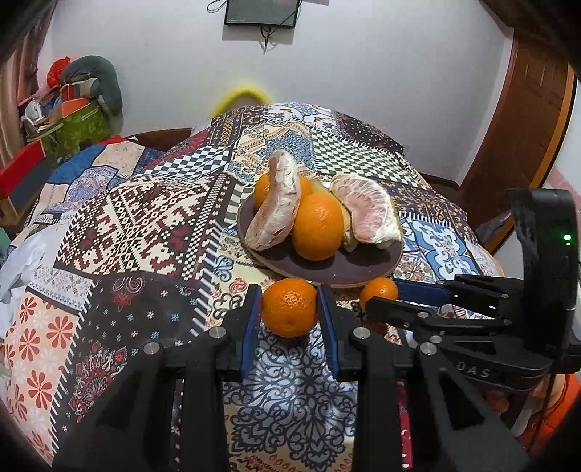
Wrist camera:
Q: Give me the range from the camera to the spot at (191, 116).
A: 1.190 meters
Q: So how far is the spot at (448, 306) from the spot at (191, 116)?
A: 1.538 meters
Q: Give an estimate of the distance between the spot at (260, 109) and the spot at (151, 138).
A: 0.499 meters
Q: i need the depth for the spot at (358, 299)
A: 0.200 meters
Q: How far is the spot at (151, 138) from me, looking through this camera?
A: 0.699 meters
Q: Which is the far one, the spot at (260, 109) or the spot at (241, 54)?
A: the spot at (241, 54)
